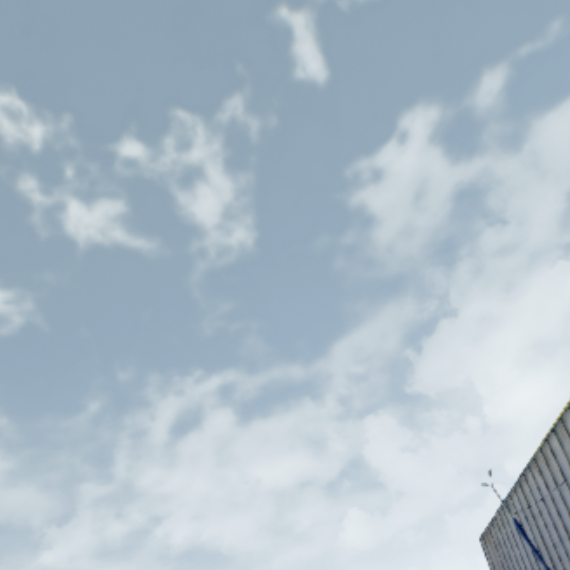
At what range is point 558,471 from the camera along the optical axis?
3144 cm

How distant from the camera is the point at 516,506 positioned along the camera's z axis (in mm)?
39015

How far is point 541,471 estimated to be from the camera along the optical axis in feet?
111

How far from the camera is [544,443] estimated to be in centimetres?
3282
